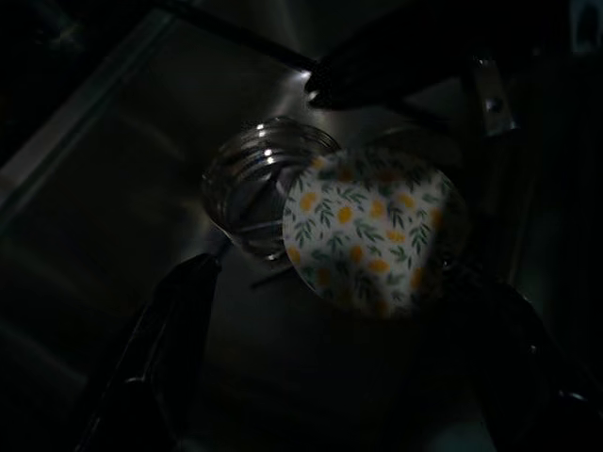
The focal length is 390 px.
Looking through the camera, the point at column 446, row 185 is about 40.3 cm away.
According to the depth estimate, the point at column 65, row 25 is 36.8 cm from the camera.
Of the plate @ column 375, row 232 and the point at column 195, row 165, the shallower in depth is the plate @ column 375, row 232.
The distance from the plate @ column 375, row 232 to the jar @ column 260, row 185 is 17.2 cm.
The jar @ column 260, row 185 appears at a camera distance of 48.8 cm.
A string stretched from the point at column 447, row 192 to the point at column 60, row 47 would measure 41.0 cm.
